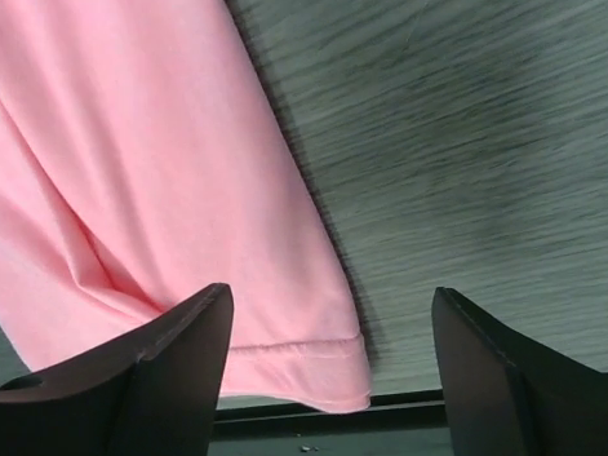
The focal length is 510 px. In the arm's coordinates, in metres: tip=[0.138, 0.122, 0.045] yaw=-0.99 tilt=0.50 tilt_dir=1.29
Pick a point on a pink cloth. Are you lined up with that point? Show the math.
Pink cloth: pixel (111, 172)
Where the gripper would land: (361, 250)
Offset right in the image ~ -0.099 m
Offset up in the image ~ 0.017 m
Image right, in the arm's axes = (cos(yaw), sin(yaw)) = (cos(-0.99), sin(-0.99)) = (0.549, -0.836)
Image up, in the arm's axes = (-sin(yaw), cos(yaw)) = (0.836, 0.549)
Move = offset right * image right + offset up * image up = -0.099 * (0.549, -0.836) + 0.017 * (0.836, 0.549) = (-0.040, 0.092) m
Goal = tip + move = (0.138, 0.122) + (-0.040, 0.092) = (0.098, 0.214) m
Length of the move = sqrt((-0.040)**2 + 0.092**2) = 0.100 m
Lined up (within 0.02 m)? 0.100 >= 0.02, so no
